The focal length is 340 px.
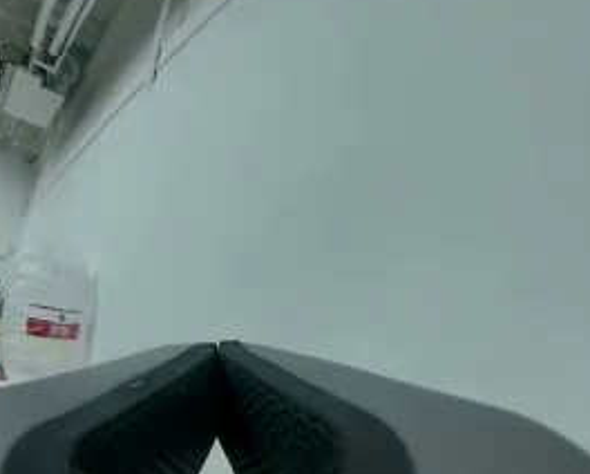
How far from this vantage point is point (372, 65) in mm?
485

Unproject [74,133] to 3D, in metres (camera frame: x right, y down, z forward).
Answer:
(-1.808, -0.819, 2.308)

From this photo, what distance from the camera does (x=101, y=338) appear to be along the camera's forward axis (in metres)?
0.92

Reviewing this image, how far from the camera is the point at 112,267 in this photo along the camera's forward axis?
3.272 feet

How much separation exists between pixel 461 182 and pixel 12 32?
3697 mm

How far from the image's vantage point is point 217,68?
0.83 meters

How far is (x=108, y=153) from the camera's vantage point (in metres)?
1.40

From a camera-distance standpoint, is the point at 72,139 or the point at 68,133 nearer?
the point at 72,139

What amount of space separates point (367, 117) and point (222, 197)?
338mm

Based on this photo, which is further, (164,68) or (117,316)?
(164,68)

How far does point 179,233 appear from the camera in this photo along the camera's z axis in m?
0.76

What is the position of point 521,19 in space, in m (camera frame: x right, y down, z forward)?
(0.292, -0.246, 0.334)

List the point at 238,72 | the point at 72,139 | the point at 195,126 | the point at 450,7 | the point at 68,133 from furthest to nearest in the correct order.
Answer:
the point at 68,133
the point at 72,139
the point at 195,126
the point at 238,72
the point at 450,7

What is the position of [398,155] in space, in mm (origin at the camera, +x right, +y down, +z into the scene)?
(137, -102, 431)

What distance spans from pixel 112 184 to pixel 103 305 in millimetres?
510

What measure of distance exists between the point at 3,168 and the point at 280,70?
528.0 cm

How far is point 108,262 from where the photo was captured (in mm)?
1032

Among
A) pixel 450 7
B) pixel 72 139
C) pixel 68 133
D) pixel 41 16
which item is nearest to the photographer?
pixel 450 7

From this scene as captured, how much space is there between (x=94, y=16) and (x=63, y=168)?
55.30 inches

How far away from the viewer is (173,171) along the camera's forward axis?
2.819 feet

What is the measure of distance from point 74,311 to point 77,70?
8.433ft

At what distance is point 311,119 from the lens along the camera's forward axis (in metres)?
0.55
